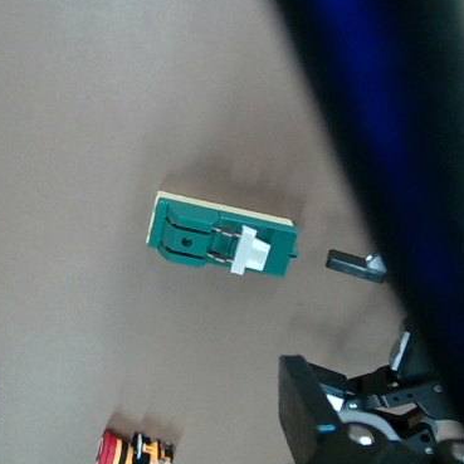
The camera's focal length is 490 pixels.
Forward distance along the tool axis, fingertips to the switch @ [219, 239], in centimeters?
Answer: Around 23.2 cm forward.
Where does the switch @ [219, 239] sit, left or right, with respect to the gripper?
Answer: For the switch @ [219, 239], it's right.
